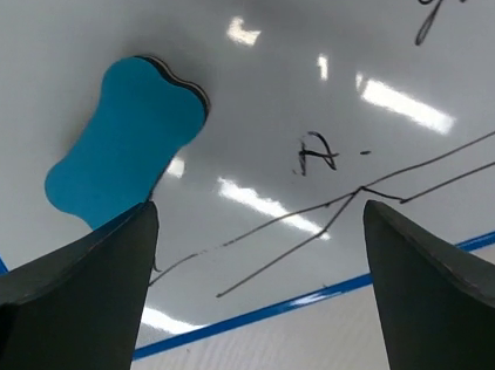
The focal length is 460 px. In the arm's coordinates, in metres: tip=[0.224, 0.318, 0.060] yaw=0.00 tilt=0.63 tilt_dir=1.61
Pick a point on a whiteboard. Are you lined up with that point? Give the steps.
Whiteboard: at (455, 56)
Where the gripper would land if it went straight down: (263, 172)
Offset right in the picture: about 0.078 m
Offset up in the picture: about 0.049 m
Picture right, in the arm's axes = (cos(yaw), sin(yaw)) = (cos(0.00), sin(0.00)) = (1.000, 0.000)
Picture up, in the arm's axes = (-sin(yaw), cos(yaw)) = (0.000, 1.000)
Move = offset right * picture right + offset up * picture up = 0.078 * (1.000, 0.000) + 0.049 * (0.000, 1.000) = (0.078, 0.049) m
Target = tip + move = (0.224, 0.318) + (0.078, 0.049) = (0.302, 0.367) m
Distance to move = sqrt(0.078^2 + 0.049^2) = 0.092 m
Lined up (within 0.02 m)? 0.092 >= 0.02, so no
